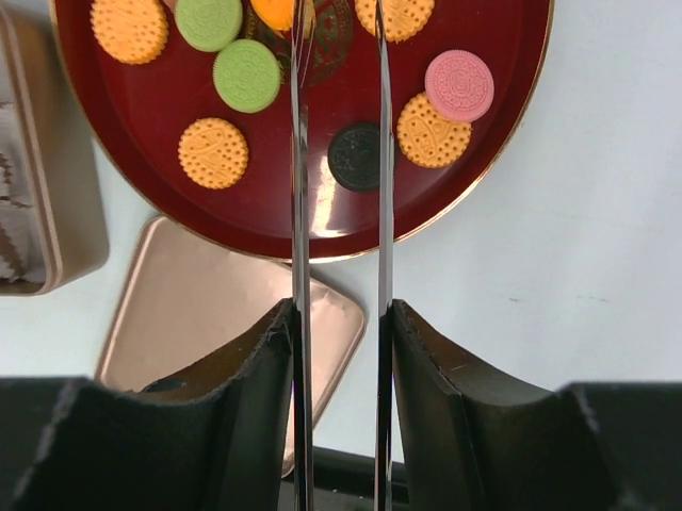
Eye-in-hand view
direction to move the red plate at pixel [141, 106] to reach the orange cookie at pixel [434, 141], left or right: right
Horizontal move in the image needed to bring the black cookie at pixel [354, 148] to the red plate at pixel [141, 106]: left.
